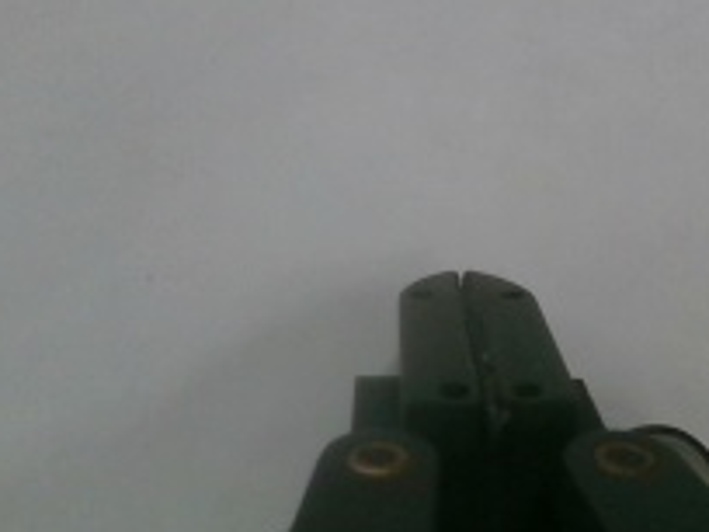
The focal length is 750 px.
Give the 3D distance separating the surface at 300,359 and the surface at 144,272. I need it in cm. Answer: 2.6 centimetres
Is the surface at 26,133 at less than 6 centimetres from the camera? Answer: no
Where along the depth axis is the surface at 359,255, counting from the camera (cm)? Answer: 11.6 centimetres
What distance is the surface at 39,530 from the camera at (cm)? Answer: 9.4 centimetres
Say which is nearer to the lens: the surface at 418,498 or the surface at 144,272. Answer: the surface at 418,498
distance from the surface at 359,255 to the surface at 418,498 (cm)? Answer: 6.2 centimetres
